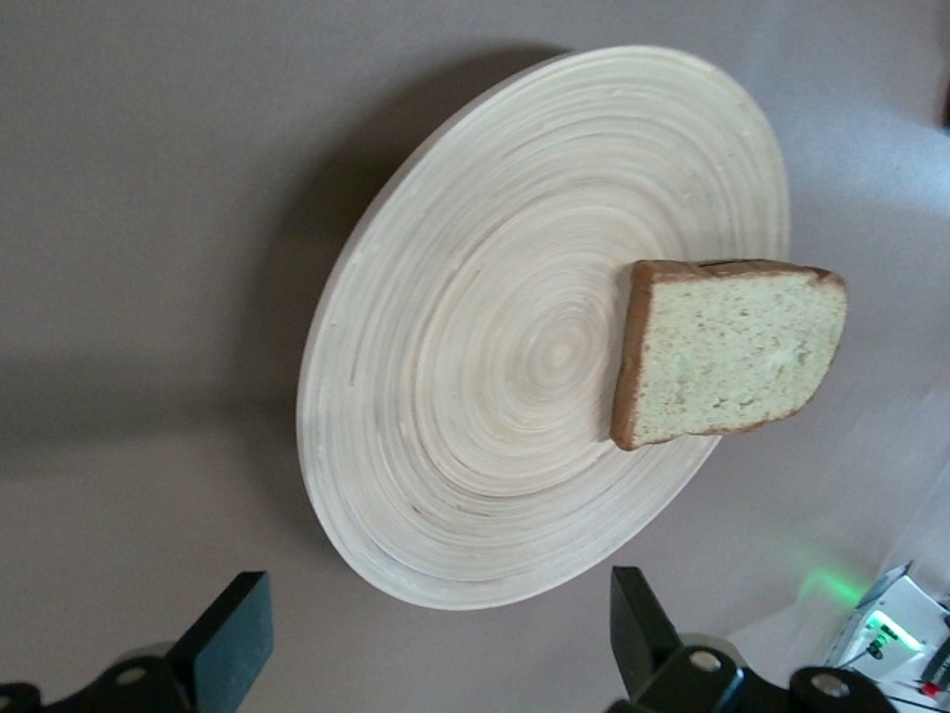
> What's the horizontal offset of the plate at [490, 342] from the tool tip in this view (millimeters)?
The side offset from the fingertips to the plate works out to 16 millimeters right.
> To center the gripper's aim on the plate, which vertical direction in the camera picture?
Per the wrist feed, pointing the jaws at the plate needs a move up.
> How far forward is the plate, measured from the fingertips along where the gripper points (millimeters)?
The remaining forward travel before the fingers are even with the plate is 128 millimeters.
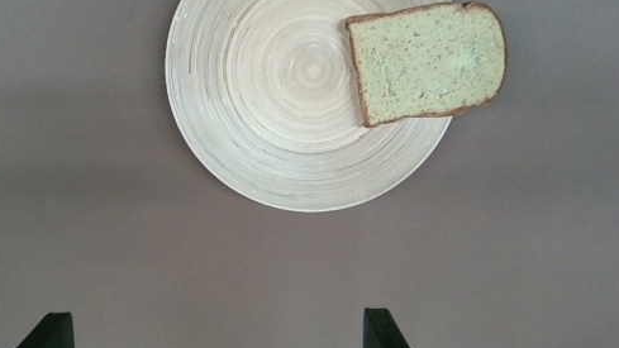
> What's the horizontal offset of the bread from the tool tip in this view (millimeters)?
The side offset from the fingertips to the bread works out to 183 millimeters right.
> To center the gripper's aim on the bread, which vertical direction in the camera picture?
Per the wrist feed, pointing the jaws at the bread needs a move up.
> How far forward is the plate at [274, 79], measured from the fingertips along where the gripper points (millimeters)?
The remaining forward travel before the fingers are even with the plate is 370 millimeters.
